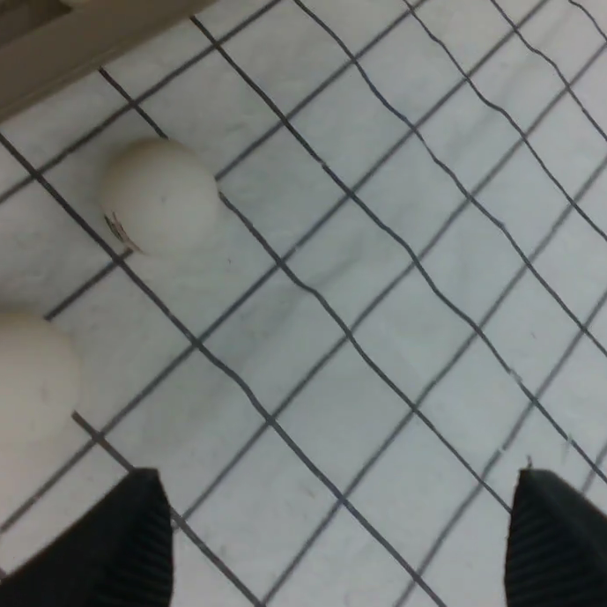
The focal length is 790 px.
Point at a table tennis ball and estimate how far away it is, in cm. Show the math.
Position in the image: (8, 386)
Edge pixels: (7, 314), (7, 447)
Size in the image = 447 - 314 = 133 px
True size ≈ 3.9 cm
Distance = focal length × true size / size in the image = 790 × 3.9 / 133 = 23.2 cm
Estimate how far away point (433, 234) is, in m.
0.347
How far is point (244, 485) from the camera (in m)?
0.279
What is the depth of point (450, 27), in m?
0.387
